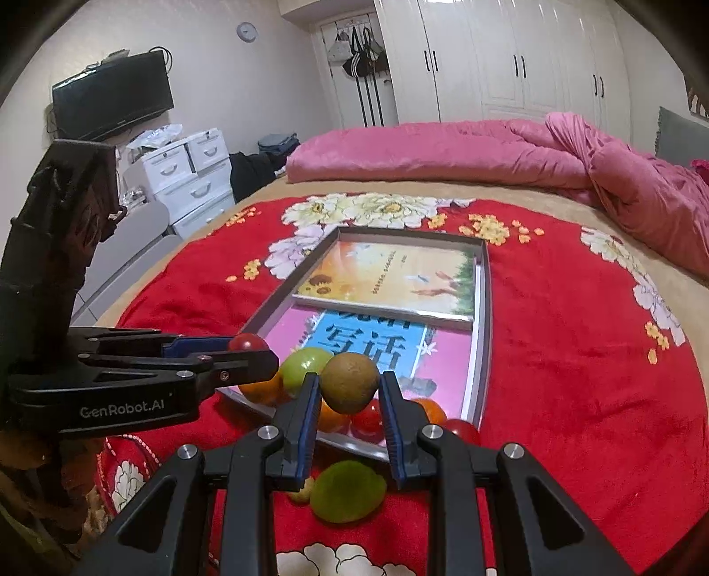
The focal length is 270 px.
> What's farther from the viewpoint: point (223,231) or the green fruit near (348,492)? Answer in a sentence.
Measured from the camera, the farther of point (223,231) and the green fruit near (348,492) is point (223,231).
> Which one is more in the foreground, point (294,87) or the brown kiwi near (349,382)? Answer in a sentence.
Between point (294,87) and the brown kiwi near (349,382), the one more in the foreground is the brown kiwi near (349,382).
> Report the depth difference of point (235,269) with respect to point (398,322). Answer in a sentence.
Along the optical axis, point (235,269) lies beyond point (398,322) by 126 millimetres.
